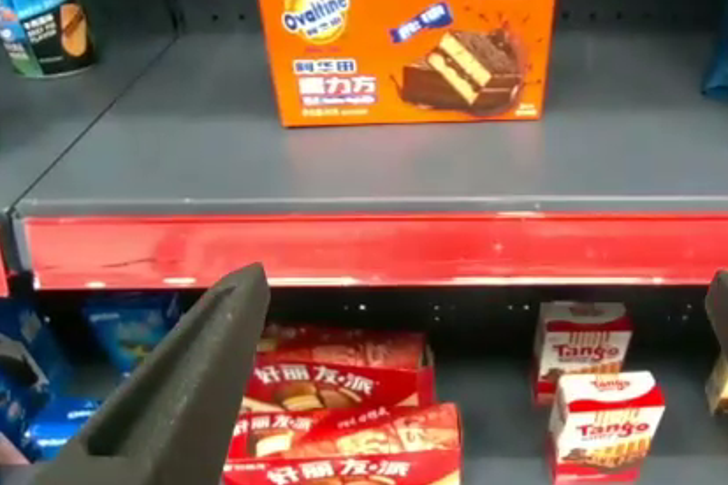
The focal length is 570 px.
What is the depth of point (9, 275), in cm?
31.3
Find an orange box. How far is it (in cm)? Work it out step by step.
Location: (407, 53)
Endpoints: (269, 56), (549, 56)
Apparent span = 549 - 269 = 280 px
Real span: about 17.1 cm
Depth = focal length * real span / apparent span = 570 * 17.1 / 280 = 34.8 cm
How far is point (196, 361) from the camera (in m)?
0.093
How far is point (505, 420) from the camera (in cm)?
70.0
